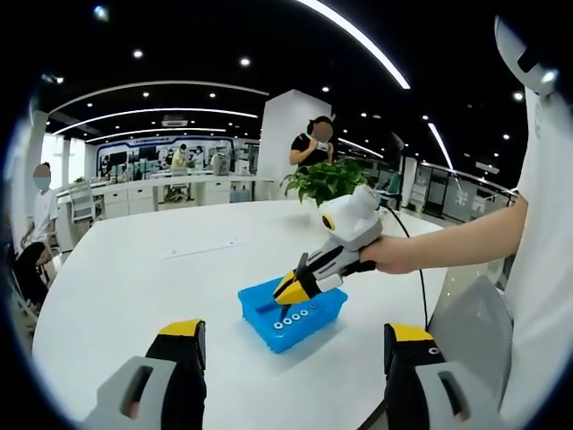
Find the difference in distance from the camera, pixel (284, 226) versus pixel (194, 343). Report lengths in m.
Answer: 0.75 metres.
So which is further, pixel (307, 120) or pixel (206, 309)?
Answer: Pixel (307, 120).
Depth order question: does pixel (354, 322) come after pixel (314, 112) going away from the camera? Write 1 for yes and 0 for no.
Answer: 0
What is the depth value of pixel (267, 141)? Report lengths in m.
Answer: 3.15 metres.
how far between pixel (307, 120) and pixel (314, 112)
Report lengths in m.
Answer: 0.24 metres.
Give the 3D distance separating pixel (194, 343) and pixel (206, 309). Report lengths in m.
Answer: 0.28 metres.
